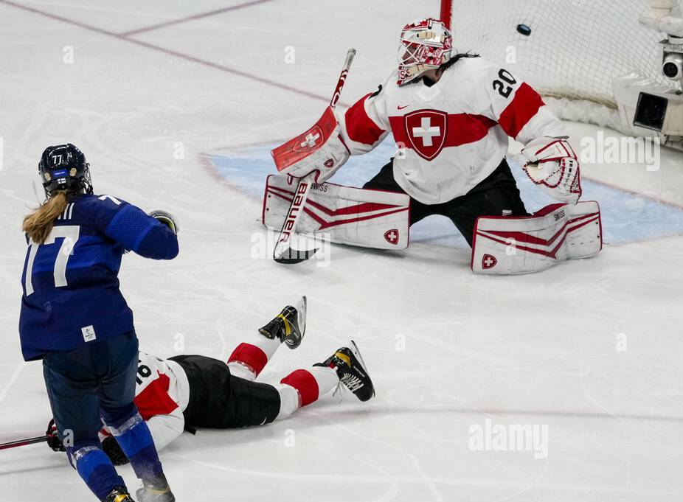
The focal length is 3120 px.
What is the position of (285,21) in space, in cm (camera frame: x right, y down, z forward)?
(-31, -127, 1729)

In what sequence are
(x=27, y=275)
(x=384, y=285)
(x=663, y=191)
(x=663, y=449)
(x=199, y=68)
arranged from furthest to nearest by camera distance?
(x=199, y=68) > (x=663, y=191) > (x=384, y=285) > (x=663, y=449) > (x=27, y=275)

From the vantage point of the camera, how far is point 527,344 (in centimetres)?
1002

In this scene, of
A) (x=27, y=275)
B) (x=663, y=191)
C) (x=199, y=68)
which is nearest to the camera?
(x=27, y=275)

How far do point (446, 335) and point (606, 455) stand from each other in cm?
165

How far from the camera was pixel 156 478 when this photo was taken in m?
7.59

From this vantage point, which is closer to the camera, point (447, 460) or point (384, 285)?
point (447, 460)

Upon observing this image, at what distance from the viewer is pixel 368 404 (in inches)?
360

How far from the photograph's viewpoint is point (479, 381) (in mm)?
9466

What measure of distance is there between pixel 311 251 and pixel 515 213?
75 centimetres

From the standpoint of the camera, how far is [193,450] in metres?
8.49

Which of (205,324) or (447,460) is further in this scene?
(205,324)

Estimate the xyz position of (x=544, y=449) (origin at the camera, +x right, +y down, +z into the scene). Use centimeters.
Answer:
(56, 55, 863)

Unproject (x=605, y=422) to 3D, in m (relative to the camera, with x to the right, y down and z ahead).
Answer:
(0.76, 0.49, 8.96)

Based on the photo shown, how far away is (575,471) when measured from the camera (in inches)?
330

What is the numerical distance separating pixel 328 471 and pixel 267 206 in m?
3.59

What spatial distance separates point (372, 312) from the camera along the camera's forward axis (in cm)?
1049

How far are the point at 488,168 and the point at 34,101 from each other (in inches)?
146

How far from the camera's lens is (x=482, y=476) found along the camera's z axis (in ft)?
27.3

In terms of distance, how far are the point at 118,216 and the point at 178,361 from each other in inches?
51.9

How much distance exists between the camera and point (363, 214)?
11.5 meters

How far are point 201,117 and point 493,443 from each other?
583 cm

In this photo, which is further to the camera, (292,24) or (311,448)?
(292,24)
